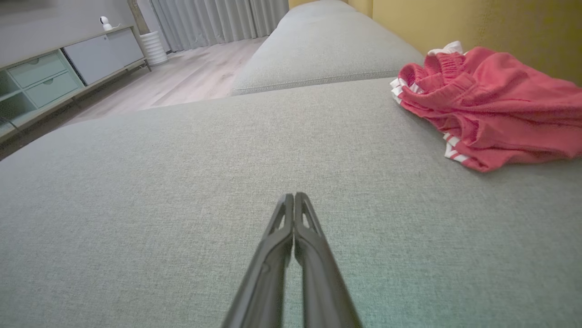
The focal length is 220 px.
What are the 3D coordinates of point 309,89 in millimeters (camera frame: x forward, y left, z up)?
(397, -33, 165)

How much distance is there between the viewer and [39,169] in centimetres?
32.7

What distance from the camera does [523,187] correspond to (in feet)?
0.576

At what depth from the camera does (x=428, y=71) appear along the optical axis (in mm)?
251

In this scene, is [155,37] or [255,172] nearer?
[255,172]

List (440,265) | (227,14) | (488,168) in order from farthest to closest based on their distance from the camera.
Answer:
(227,14), (488,168), (440,265)

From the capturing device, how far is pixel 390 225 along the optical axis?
0.169 meters

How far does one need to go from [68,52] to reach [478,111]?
265.9 centimetres

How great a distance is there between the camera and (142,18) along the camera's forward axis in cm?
266.2

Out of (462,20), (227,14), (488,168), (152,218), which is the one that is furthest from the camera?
(227,14)

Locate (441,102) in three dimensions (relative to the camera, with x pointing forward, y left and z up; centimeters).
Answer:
(19.8, -13.5, 7.1)

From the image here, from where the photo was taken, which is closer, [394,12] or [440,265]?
[440,265]

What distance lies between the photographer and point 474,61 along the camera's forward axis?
9.01 inches

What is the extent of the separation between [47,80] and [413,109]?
2464 millimetres

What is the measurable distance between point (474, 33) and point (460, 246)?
0.527 m

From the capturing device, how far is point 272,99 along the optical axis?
1.230ft

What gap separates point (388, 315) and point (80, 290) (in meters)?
0.236

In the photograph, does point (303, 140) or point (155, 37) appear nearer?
point (303, 140)

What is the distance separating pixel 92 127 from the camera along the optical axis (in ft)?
1.421

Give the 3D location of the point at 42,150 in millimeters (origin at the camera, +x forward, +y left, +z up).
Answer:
(390, 460, 59)

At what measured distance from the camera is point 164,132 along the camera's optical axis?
33.1 cm

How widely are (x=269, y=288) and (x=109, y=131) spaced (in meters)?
0.468

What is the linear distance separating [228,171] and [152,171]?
3.93 inches
